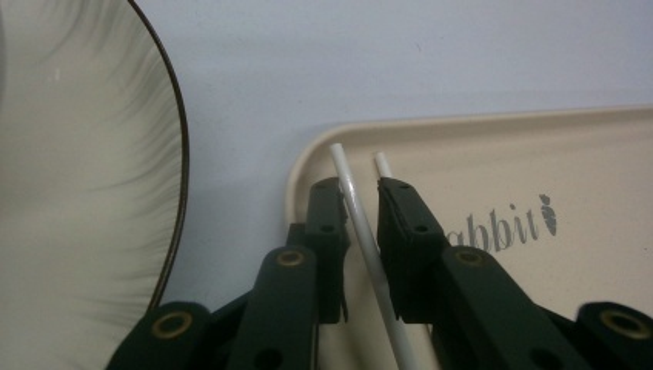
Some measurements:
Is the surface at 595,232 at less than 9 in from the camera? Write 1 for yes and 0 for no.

1

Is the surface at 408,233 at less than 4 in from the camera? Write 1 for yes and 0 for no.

1

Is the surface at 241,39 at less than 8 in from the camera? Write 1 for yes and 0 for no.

1

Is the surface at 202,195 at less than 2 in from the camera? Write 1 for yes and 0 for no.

0

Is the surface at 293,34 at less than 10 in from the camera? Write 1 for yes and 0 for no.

1

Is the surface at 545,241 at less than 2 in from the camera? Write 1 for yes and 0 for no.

0

